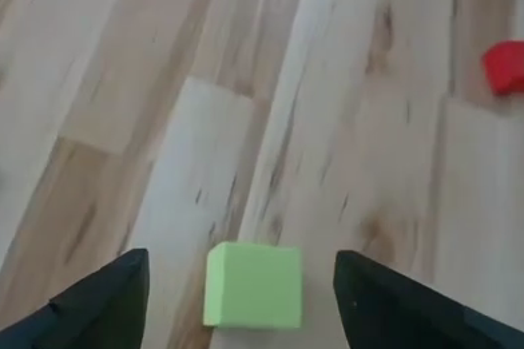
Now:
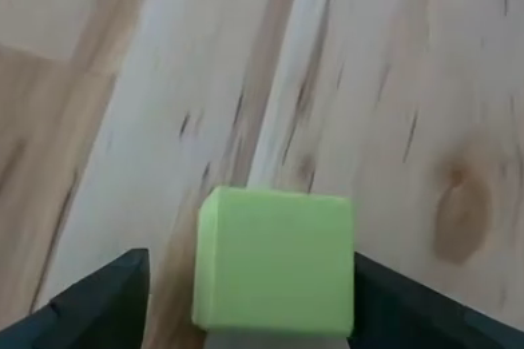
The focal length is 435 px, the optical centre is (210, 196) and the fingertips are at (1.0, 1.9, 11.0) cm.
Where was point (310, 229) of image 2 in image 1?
[279, 266]
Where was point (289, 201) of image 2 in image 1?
[267, 249]
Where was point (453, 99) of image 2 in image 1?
[372, 182]
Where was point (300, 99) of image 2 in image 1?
[272, 181]
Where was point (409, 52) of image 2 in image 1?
[344, 150]
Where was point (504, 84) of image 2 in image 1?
[403, 172]
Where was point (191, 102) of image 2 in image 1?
[202, 183]
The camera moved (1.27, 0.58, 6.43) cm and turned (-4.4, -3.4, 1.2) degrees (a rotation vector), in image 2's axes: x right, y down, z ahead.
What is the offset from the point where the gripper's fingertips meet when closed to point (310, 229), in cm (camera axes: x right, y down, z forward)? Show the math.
Match in image 1: (279, 266)
Lens distortion: small
Corrected for the turn = (279, 266) rotated by (4.4, 3.4, -1.2) degrees = (306, 231)
Shift in x = 306 − 310 = -4 px, too small to triangulate
Estimated depth ≈ 9.0 cm
Right of the camera = (x − centre x) × depth / focal length = (310 − 210) × 9.0 / 435 = 2.1 cm
Down from the camera = (y − centre y) × depth / focal length = (229 − 196) × 9.0 / 435 = 0.7 cm
Offset = (right, down, depth) − fingertips = (2.1, 0.7, 9.0) − (1.0, 1.9, 11.0) = (1.1, -1.2, -2.0) cm
Would the fingertips close on that exact spot? no
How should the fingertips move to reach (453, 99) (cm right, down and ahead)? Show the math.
Match in image 1: (372, 182)
Lens distortion: small
Corrected for the turn = (372, 182) rotated by (4.4, 3.4, -1.2) degrees = (402, 144)
Shift in x = 402 − 453 = -51 px
Pixels from centre = 402 − 210 = 192 px
Depth = (focal length × move right − pixels from centre × move ahead) / shift = (435 × 1.27 − 192 × 6.43) / (-51) = (552.45 − 1234.56) / (-51) = -682.11 / (-51) = 13.4 cm
Right of the camera = (x − centre x) × depth / focal length = (453 − 210) × 13.4 / 435 = 7.5 cm
Down from the camera = (y − centre y) × depth / focal length = (99 − 196) × 13.4 / 435 = -3.0 cm
Offset = (right, down, depth) − fingertips = (7.5, -3.0, 13.4) − (1.0, 1.9, 11.0) = (6.5, -4.9, 2.4) cm
Would the fingertips close on that exact spot? no
